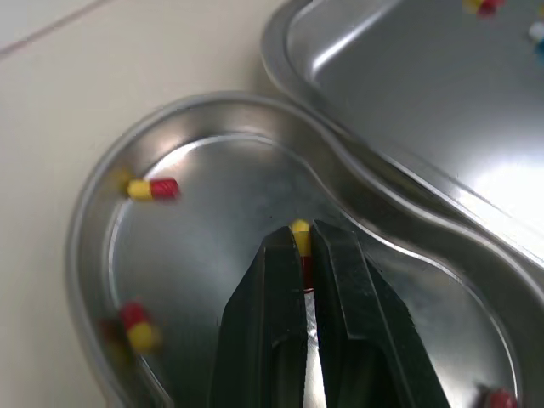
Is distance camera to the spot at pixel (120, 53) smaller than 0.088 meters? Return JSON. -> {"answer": false}
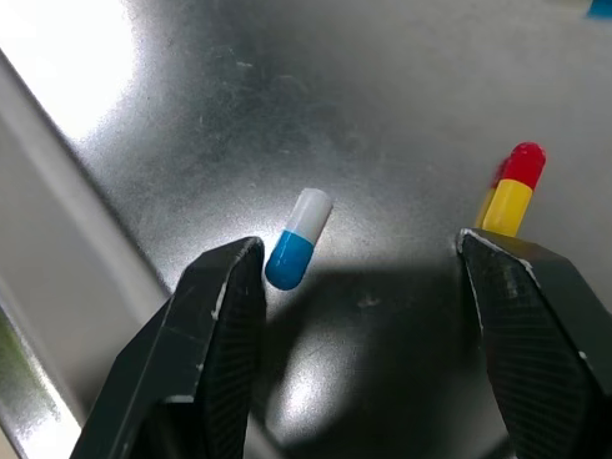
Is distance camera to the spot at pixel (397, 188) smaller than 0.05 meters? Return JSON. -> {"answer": false}
